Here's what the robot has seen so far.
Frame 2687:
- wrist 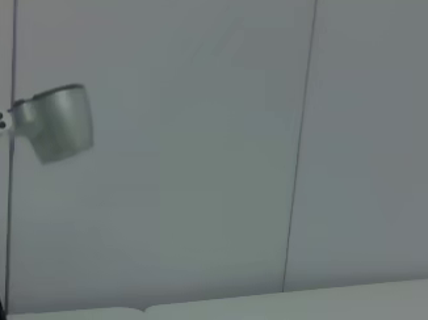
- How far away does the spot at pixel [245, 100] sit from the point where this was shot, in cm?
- About 101.0 centimetres.
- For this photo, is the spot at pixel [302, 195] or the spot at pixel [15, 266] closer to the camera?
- The spot at pixel [15, 266].
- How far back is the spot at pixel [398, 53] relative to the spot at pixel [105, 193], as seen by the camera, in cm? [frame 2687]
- About 16.4 centimetres.
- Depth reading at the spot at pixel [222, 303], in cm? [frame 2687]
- About 99.1 centimetres.
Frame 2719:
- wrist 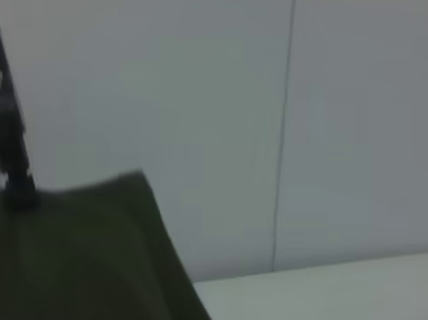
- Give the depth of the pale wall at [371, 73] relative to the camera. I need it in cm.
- About 112.4 centimetres.
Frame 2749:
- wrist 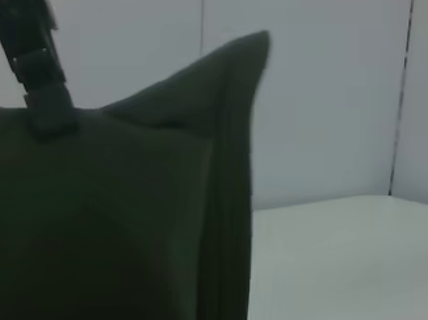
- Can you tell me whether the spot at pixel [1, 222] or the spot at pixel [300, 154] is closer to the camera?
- The spot at pixel [1, 222].
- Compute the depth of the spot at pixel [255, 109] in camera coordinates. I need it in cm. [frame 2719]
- About 104.1 centimetres.
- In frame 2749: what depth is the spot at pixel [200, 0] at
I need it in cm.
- About 105.9 centimetres.
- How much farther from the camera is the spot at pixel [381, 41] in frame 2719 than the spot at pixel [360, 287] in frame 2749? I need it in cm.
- 29.6 centimetres.
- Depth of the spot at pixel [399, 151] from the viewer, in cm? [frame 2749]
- About 131.5 centimetres.
